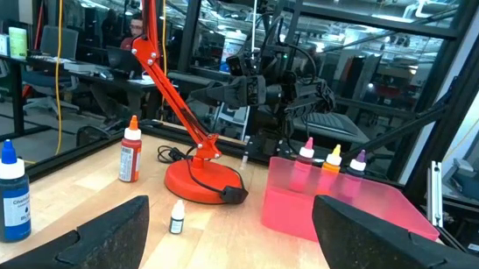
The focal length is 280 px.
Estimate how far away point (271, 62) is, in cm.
60.8
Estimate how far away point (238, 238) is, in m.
0.42
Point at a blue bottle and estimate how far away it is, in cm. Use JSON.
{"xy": [10, 180], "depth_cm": 30.3}
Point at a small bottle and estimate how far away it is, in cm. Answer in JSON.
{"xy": [131, 143], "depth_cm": 49.0}
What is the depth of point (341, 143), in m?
0.99
